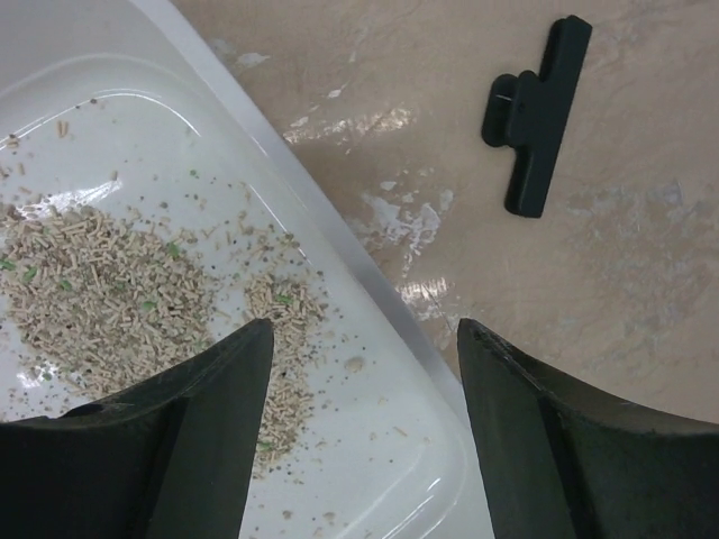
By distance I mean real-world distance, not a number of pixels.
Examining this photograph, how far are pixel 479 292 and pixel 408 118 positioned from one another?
0.10 metres

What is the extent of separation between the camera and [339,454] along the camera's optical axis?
27.1 cm

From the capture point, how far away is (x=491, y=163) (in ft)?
0.79

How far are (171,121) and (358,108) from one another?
3.58 inches

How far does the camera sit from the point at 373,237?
0.24 m

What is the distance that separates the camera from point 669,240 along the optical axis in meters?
0.27

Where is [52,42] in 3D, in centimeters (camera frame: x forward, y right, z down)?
(19.5, -14.1, -10.5)

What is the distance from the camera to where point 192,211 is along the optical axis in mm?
222

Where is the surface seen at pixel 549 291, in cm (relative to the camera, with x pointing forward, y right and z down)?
(26.4, 10.9, 0.9)

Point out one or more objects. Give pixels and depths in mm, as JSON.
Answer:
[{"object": "black clip", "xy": [538, 112], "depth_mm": 224}, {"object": "litter", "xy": [102, 292], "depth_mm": 223}]

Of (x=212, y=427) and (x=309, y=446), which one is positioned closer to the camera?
(x=212, y=427)

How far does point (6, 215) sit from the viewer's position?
211mm

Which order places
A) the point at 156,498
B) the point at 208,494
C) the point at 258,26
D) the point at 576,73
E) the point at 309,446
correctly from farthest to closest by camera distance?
the point at 309,446 > the point at 576,73 > the point at 258,26 > the point at 208,494 > the point at 156,498

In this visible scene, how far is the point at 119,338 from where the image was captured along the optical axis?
233mm

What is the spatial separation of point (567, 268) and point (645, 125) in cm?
9.1

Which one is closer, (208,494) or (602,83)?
(208,494)

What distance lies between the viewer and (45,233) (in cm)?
21.4

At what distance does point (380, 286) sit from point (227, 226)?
10.2 centimetres
